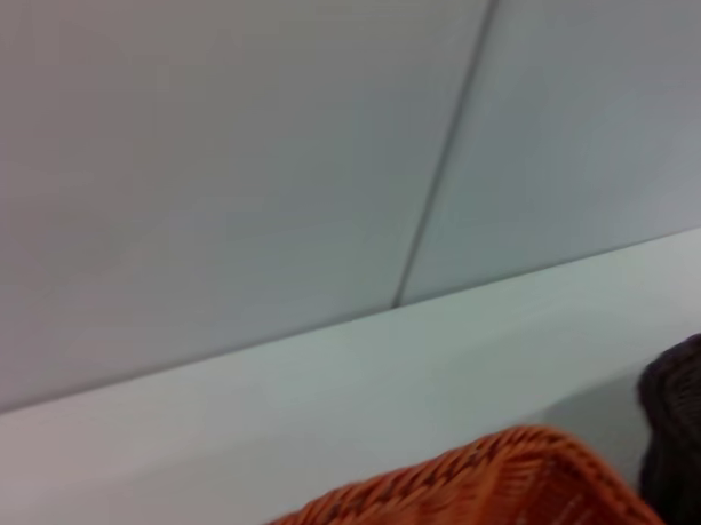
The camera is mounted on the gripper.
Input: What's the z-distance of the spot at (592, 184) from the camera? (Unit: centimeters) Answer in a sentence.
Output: I'd say 57.3 centimeters.
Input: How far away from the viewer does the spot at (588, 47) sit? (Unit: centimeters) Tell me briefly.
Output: About 45.1 centimeters from the camera.
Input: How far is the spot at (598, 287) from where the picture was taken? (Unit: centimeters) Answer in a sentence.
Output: The depth is 61.1 centimeters.
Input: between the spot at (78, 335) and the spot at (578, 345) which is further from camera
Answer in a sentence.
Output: It's the spot at (578, 345).
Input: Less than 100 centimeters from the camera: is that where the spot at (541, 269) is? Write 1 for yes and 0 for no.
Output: 1
